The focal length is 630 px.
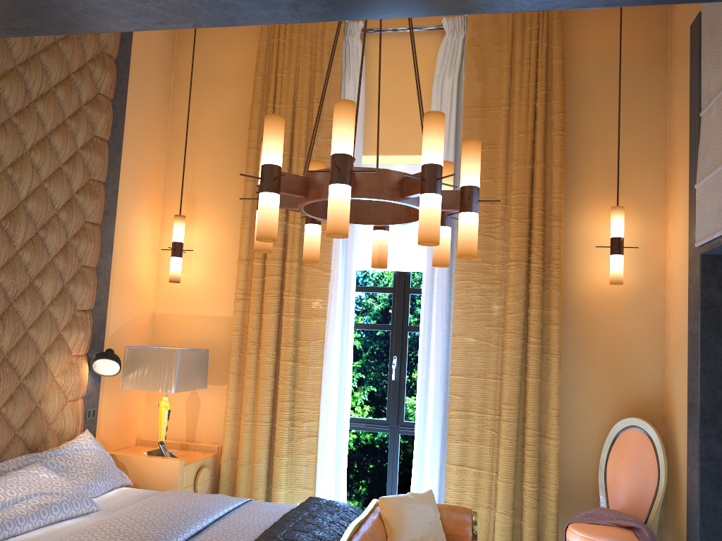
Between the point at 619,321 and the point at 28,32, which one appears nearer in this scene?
the point at 28,32

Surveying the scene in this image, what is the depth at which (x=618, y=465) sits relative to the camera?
4.13 meters

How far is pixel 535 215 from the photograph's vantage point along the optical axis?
173 inches

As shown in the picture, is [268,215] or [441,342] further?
[441,342]

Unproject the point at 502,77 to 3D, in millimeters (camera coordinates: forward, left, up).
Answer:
(4582, -1036, 1510)

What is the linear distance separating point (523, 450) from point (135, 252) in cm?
323

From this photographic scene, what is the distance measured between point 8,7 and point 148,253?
4.07 m

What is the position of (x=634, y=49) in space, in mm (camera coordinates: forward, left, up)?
(4573, -1999, 1713)

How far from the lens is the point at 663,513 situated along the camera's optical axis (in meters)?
4.23

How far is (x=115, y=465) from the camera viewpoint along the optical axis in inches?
160

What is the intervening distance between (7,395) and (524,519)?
329 centimetres

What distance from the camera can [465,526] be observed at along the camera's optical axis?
11.8 feet

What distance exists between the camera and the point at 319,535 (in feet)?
10.00

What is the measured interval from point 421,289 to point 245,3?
400 centimetres

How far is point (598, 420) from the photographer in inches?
172

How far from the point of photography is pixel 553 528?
4159 mm

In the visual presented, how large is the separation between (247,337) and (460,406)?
5.41 ft

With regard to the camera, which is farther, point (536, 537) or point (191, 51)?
point (191, 51)

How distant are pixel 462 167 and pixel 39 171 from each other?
2512 mm

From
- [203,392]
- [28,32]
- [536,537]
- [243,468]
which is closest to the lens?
[28,32]

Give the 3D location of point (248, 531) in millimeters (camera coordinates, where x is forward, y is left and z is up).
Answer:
(3164, 569, -1256)

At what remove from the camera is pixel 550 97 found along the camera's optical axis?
14.8 ft

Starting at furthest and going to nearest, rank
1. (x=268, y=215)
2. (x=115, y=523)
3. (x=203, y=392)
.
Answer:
1. (x=203, y=392)
2. (x=115, y=523)
3. (x=268, y=215)
